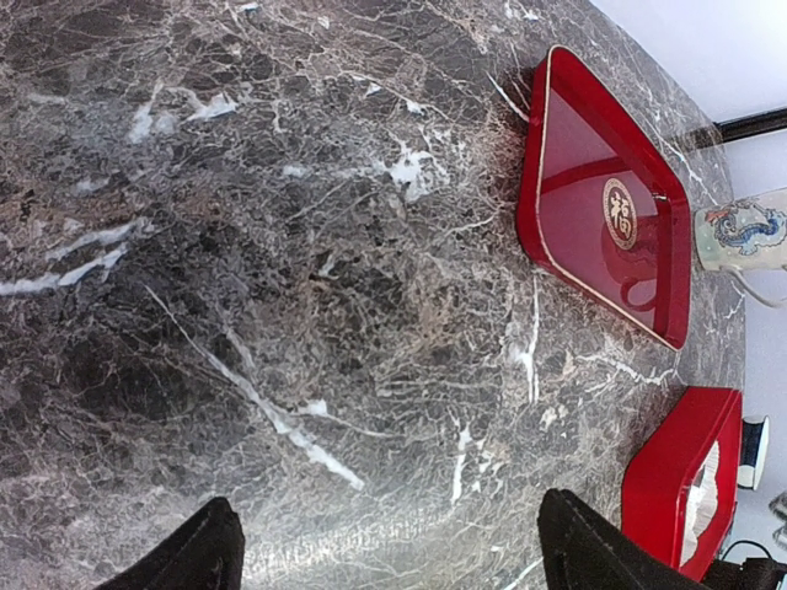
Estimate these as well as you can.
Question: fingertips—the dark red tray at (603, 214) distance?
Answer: About 0.261 metres.

